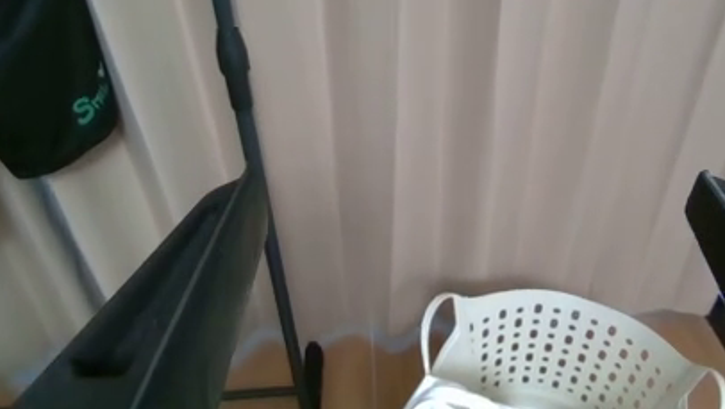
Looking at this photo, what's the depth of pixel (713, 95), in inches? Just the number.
37.7
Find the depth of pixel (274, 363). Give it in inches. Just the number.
53.4
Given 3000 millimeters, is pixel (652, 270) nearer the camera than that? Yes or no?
Yes
